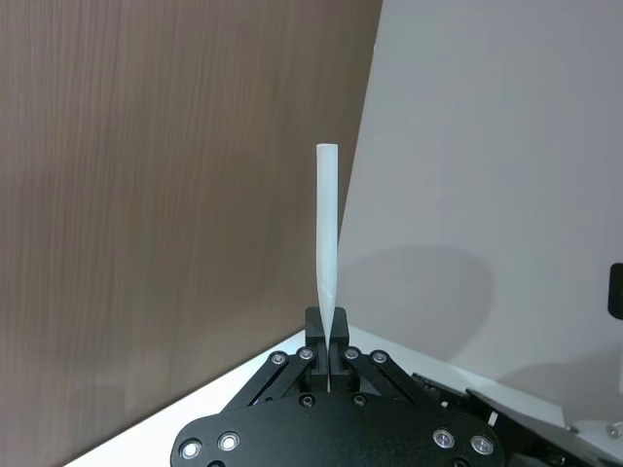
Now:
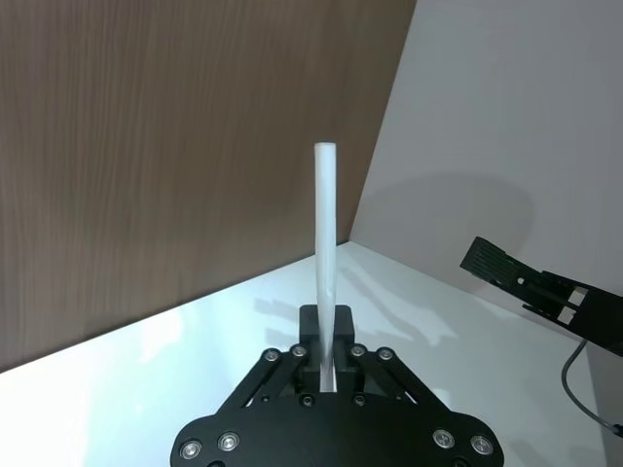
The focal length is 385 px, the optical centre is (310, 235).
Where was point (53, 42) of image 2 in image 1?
[30, 201]
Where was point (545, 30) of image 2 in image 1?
[479, 121]
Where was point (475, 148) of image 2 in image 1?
[433, 223]
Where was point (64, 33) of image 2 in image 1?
[40, 192]
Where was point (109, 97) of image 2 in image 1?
[81, 236]
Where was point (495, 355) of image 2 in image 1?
hidden
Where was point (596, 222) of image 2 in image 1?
[550, 287]
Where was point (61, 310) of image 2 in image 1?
[33, 439]
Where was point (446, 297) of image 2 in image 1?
[422, 368]
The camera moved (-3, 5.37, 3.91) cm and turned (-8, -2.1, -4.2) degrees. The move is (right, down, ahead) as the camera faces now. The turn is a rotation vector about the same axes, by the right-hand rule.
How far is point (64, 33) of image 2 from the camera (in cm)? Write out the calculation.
In image 1: (40, 192)
Lens distortion: small
With the camera's turn undone = (40, 192) rotated by (8, 2.1, 4.2) degrees = (59, 119)
Shift in y = 119 - 33 = 86 px
Pixels from centre = 119 - 235 = -116 px
Depth = (focal length * move down - pixels from centre * move ahead) / shift = (385 * 5.37 - (-116) * 3.91) / 86 = (2067.45 - (-453.56)) / 86 = 2521.01 / 86 = 29.3 cm
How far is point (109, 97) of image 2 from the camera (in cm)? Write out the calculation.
In image 1: (81, 236)
Lens distortion: small
With the camera's turn undone = (81, 236) rotated by (8, 2.1, 4.2) degrees = (100, 166)
Shift in y = 166 - 97 = 69 px
Pixels from centre = 166 - 235 = -69 px
Depth = (focal length * move down - pixels from centre * move ahead) / shift = (385 * 5.37 - (-69) * 3.91) / 69 = (2067.45 - (-269.79)) / 69 = 2337.24 / 69 = 33.9 cm
